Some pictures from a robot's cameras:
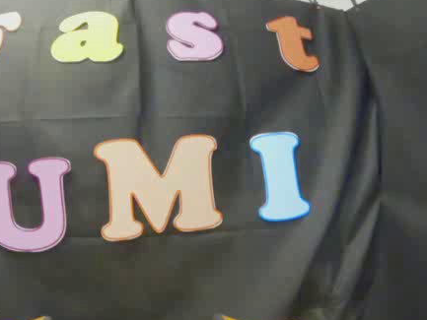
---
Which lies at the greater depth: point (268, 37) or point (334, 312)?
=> Point (268, 37)
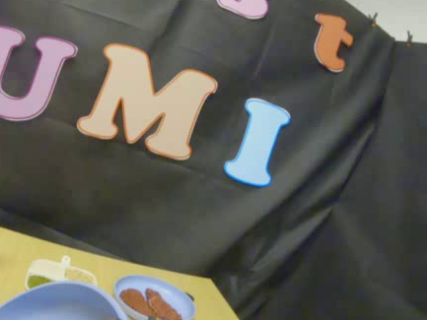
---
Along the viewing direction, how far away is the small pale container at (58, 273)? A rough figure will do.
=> Roughly 62 centimetres
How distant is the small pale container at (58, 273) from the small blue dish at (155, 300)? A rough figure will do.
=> Roughly 24 centimetres
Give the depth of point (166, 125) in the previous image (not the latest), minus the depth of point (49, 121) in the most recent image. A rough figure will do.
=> 14 centimetres
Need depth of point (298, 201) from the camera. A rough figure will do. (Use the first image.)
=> Roughly 101 centimetres
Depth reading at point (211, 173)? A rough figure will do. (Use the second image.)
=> Roughly 103 centimetres
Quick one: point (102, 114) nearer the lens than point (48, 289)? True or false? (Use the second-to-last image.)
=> False
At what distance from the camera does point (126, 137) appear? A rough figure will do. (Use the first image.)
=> Roughly 95 centimetres
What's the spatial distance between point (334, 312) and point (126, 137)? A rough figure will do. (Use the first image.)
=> Roughly 96 centimetres
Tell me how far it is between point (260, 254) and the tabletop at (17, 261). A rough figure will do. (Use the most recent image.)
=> Roughly 82 centimetres
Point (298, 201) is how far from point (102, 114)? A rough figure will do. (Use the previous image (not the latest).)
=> Roughly 69 centimetres
